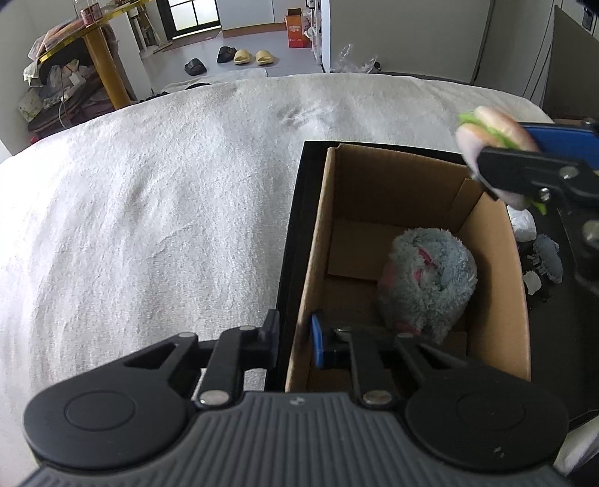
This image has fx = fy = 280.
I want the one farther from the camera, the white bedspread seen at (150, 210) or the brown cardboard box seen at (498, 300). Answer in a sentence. It would be the white bedspread.
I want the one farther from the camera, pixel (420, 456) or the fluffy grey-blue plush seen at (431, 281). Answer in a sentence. It would be the fluffy grey-blue plush seen at (431, 281).
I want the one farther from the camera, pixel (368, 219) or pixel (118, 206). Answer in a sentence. It would be pixel (118, 206).
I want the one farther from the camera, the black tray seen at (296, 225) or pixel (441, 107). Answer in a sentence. It would be pixel (441, 107).
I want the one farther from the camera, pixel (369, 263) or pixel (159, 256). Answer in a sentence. It would be pixel (159, 256).
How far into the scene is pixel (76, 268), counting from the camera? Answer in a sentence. The camera is 268mm from pixel (76, 268).
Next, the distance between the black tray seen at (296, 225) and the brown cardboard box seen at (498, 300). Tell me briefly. 181mm or so.
